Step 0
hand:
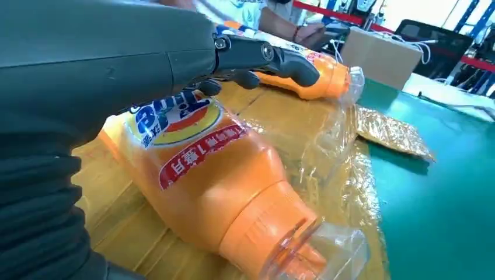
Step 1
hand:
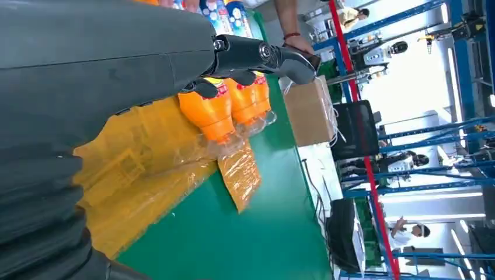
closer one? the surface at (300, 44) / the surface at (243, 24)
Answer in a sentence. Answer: The surface at (300, 44) and the surface at (243, 24) differ in depth, and the closer of them is the surface at (243, 24).
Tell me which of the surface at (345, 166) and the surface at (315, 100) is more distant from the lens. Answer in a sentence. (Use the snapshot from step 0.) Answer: Of the surface at (345, 166) and the surface at (315, 100), the one with the larger depth is the surface at (315, 100).
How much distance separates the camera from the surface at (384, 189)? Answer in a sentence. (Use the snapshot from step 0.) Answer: As far as I can tell, the surface at (384, 189) is 24.3 centimetres from the camera.
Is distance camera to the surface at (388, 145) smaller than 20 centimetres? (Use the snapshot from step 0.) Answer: no
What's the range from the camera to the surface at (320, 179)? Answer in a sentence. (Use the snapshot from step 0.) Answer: The surface at (320, 179) appears at a camera distance of 23.5 centimetres.
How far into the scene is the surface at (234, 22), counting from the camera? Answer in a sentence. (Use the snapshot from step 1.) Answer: The camera is separated from the surface at (234, 22) by 48.3 centimetres.
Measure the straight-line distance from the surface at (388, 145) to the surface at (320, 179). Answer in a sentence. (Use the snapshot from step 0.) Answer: The actual distance between the surface at (388, 145) and the surface at (320, 179) is close to 13.1 centimetres.
